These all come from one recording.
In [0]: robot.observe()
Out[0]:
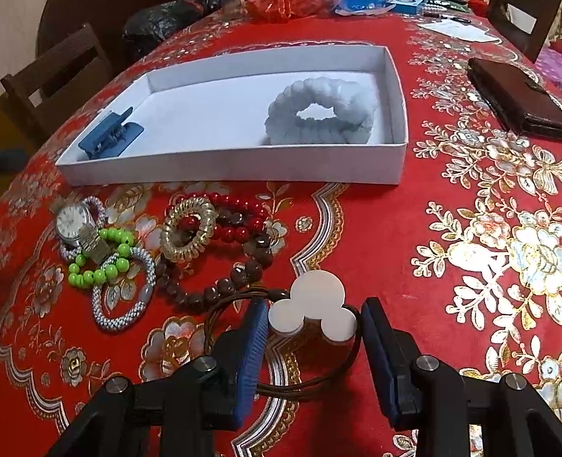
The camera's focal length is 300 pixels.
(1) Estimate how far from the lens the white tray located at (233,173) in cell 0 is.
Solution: Approx. 21.4 centimetres
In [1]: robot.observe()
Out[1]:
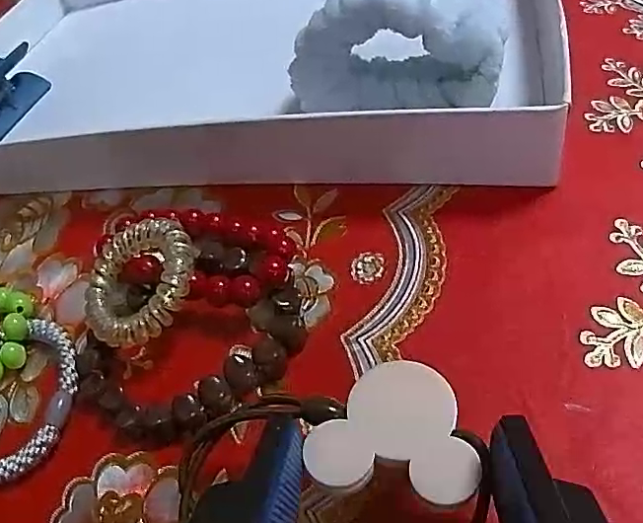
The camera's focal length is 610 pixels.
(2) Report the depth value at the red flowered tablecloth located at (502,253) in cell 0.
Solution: Approx. 14.4 centimetres
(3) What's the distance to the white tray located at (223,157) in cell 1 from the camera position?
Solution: Approx. 21.4 centimetres
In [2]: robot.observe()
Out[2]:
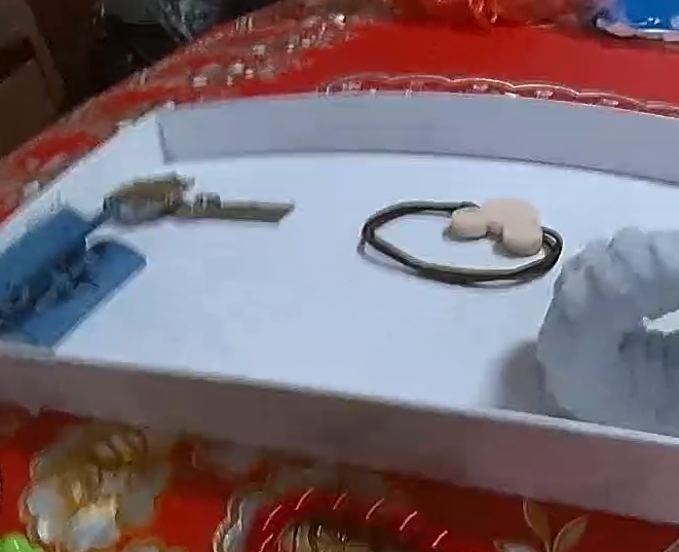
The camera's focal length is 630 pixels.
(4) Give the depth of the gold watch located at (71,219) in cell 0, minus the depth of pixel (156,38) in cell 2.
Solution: -63.8 centimetres
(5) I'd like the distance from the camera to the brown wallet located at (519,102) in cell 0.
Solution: Approx. 21.1 centimetres
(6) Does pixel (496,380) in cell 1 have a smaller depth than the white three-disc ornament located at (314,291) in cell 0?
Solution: No
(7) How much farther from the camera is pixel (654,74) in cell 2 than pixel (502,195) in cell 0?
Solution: 28.2 centimetres
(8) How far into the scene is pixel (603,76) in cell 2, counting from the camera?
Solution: Approx. 44.3 centimetres
